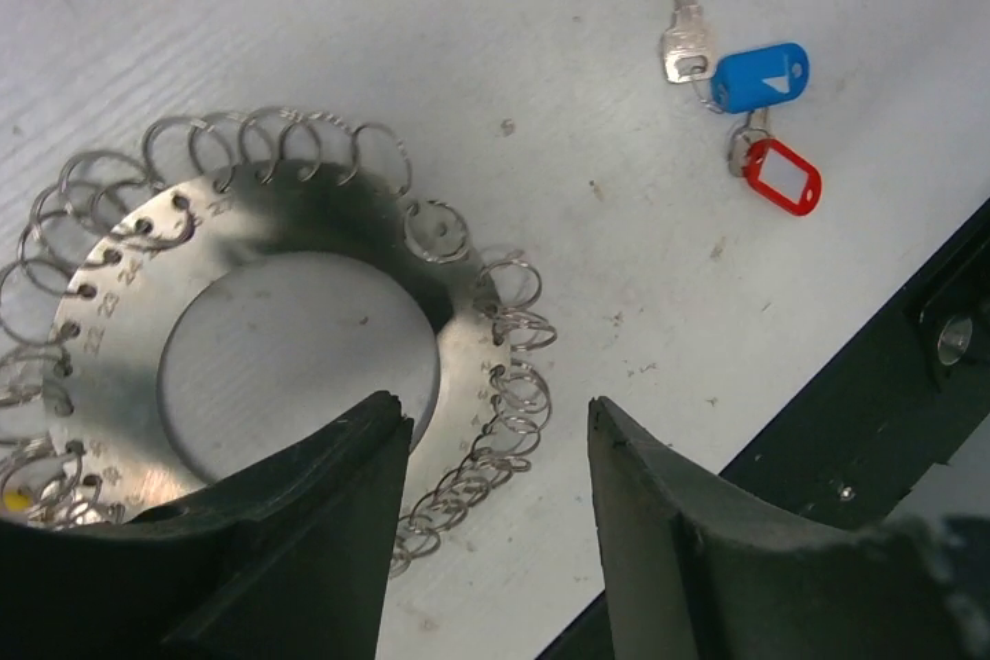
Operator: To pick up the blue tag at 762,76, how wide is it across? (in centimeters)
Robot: Approx. 2.2cm.
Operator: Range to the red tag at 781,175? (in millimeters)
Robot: Approx. 255mm.
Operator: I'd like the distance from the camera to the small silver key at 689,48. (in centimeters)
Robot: Approx. 22.1cm.
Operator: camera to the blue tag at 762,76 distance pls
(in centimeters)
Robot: Approx. 23.4cm.
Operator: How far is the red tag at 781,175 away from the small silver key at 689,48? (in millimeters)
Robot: Approx. 71mm.
